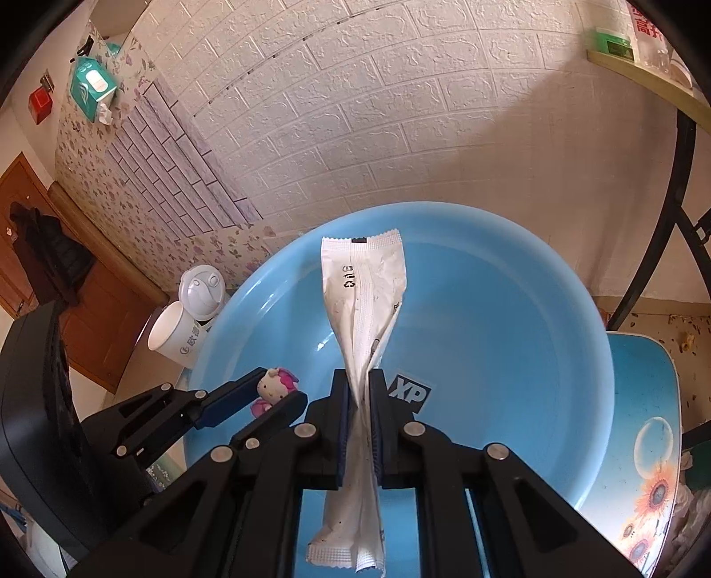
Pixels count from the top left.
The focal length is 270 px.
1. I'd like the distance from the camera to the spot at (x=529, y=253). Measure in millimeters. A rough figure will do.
133 mm
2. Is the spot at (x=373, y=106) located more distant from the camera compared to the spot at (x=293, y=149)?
no
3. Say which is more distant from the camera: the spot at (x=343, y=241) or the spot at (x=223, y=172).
the spot at (x=223, y=172)
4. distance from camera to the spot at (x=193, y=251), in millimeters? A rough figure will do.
1144 mm
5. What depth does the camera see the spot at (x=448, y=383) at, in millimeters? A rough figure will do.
199 mm
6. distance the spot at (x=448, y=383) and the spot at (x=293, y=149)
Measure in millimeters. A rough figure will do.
605 mm
